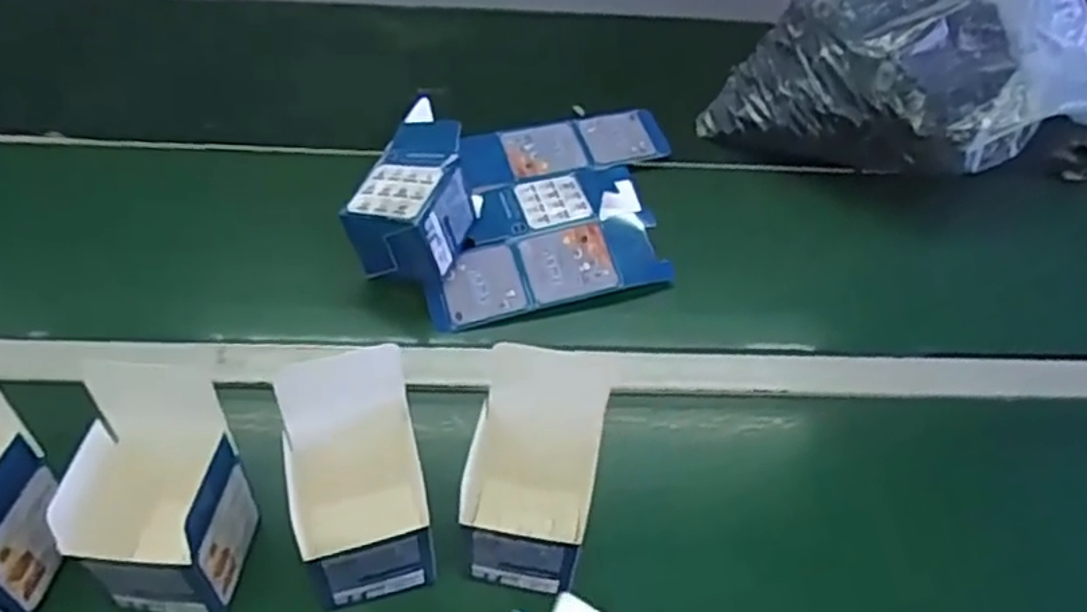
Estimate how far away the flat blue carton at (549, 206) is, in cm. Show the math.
Endpoints: (426, 282), (669, 282)
Actual span ~ 24.1 cm
Apparent span = 669 - 426 = 243 px
Focal length ~ 810 px
Distance = focal length * actual span / apparent span = 810 * 24.1 / 243 = 80.3 cm
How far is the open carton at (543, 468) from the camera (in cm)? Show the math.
Endpoints: (557, 350), (511, 587)
Actual span ~ 19.1 cm
Apparent span = sqrt((557 - 511)**2 + (587 - 350)**2) = 241 px
Distance = focal length * actual span / apparent span = 810 * 19.1 / 241 = 64.2 cm
